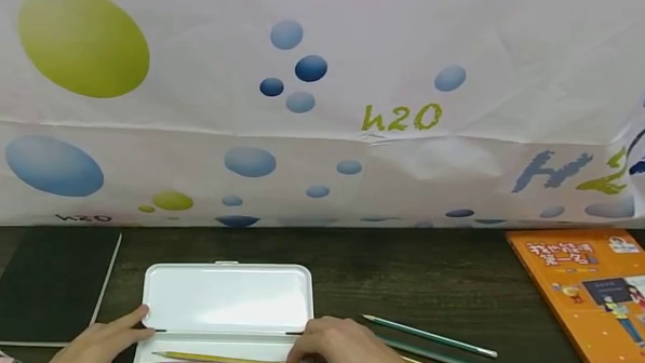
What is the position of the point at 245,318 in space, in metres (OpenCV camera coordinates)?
(-0.089, 0.177, 0.586)

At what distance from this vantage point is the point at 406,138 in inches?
21.92

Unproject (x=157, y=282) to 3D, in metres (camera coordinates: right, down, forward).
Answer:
(-0.199, 0.137, 0.590)

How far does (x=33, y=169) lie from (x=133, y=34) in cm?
27.6

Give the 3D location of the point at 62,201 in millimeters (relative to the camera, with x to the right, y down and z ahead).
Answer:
(-354, 31, 643)

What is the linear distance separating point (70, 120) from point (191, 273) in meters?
0.24

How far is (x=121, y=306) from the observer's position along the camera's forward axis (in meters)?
0.61

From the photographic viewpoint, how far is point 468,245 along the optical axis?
30.04 inches

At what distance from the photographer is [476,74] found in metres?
0.51

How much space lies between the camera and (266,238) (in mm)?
741

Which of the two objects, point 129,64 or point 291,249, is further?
point 291,249

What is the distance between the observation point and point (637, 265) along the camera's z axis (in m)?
0.74

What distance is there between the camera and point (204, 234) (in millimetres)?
733

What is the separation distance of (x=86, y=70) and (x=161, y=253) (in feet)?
1.07

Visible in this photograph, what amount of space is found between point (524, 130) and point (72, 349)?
509mm

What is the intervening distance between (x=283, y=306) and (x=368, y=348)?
0.14 meters

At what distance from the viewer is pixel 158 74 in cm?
46.3

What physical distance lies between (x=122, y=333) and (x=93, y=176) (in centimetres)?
21.9

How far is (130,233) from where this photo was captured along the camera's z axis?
2.318 ft
